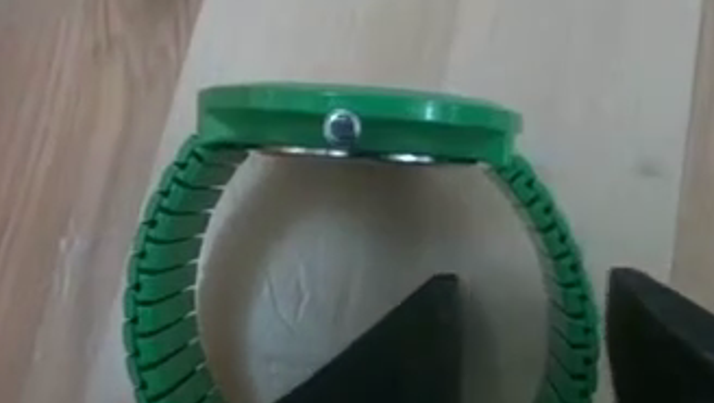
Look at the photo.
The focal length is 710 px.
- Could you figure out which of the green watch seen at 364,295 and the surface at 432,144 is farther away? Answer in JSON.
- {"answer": "green watch seen at 364,295"}
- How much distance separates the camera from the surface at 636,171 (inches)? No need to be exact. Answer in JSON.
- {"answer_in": 4}
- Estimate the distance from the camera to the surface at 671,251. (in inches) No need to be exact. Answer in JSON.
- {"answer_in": 4}
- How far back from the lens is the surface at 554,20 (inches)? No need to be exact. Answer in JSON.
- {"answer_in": 5}
